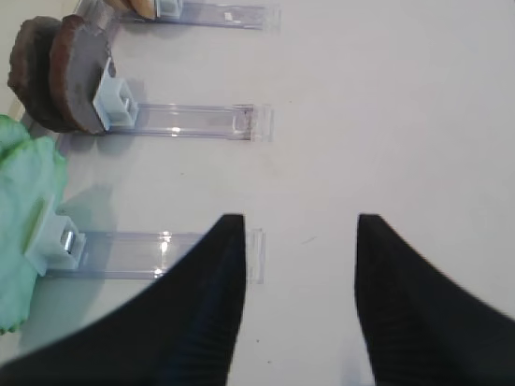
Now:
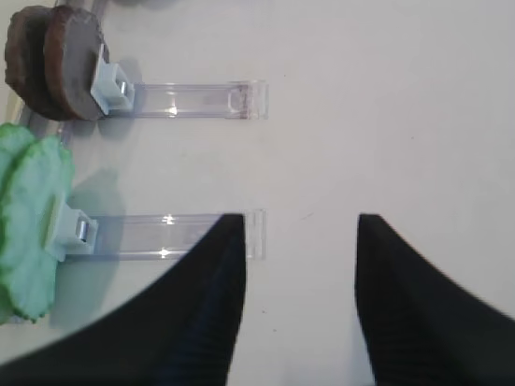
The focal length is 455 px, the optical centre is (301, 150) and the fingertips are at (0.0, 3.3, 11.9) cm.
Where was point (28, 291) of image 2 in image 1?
[1, 296]
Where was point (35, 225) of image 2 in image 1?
[18, 225]
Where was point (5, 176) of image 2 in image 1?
out of view
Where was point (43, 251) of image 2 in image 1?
[23, 257]
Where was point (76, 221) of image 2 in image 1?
[62, 228]
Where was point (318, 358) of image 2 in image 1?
out of view
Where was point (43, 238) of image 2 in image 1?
[25, 243]
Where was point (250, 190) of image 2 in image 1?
[250, 209]
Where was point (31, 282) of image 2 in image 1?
[5, 288]
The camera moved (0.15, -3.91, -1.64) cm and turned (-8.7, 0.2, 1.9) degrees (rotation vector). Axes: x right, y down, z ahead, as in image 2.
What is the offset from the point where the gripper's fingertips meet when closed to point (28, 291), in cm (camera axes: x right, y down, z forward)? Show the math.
Match in image 1: (1, 296)
Lens distortion: small
Without the rotation = (1, 296) rotated by (8.7, -0.2, -1.9) degrees = (14, 232)
Parallax in y = 232 - 291 = -59 px
Pixels from centre = 232 - 150 = 82 px
Depth = (focal length · move down - pixels from centre · move ahead) / parallax = (455 · (-3.91) - 82 · (-1.64)) / (-59) = (-1779.05 - (-134.48)) / (-59) = -1644.57 / (-59) = 27.9 cm
Right of the camera ≈ -16.5 cm
Down from the camera ≈ 8.6 cm
Offset = (right, down, depth) - fingertips = (-16.5, 8.6, 27.9) - (0.0, 3.3, 11.9) = (-16.5, 5.3, 16.0) cm
Between the fingers? no
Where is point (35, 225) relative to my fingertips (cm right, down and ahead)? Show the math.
Match in image 1: (18, 225)
Lens distortion: small
Without the rotation = (18, 225) rotated by (8.7, -0.2, -1.9) degrees = (21, 165)
Parallax in y = 165 - 225 = -60 px
Pixels from centre = 165 - 150 = 15 px
Depth = (focal length · move down - pixels from centre · move ahead) / parallax = (455 · (-3.91) - 15 · (-1.64)) / (-60) = (-1779.05 - (-24.6)) / (-60) = -1754.45 / (-60) = 29.2 cm
Right of the camera ≈ -16.8 cm
Down from the camera ≈ 4.8 cm
Offset = (right, down, depth) - fingertips = (-16.8, 4.8, 29.2) - (0.0, 3.3, 11.9) = (-16.8, 1.5, 17.3) cm
Between the fingers? no
